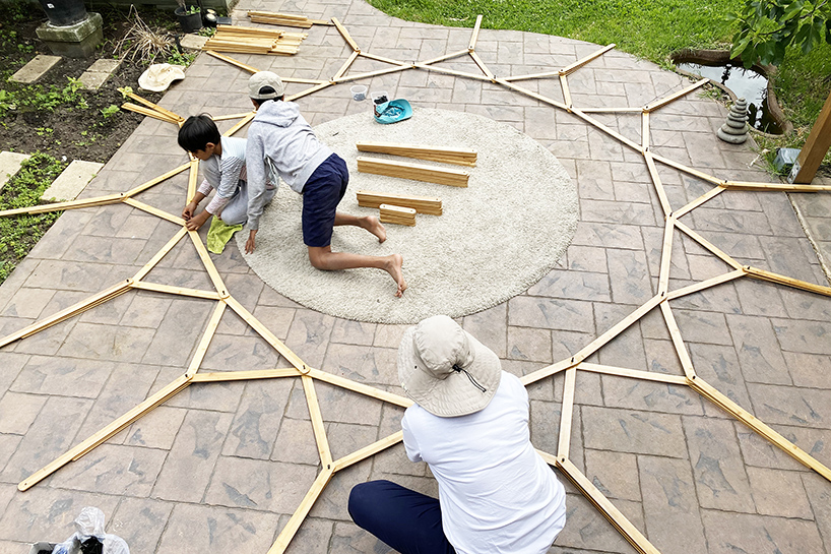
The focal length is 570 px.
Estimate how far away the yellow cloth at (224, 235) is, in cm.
453.1
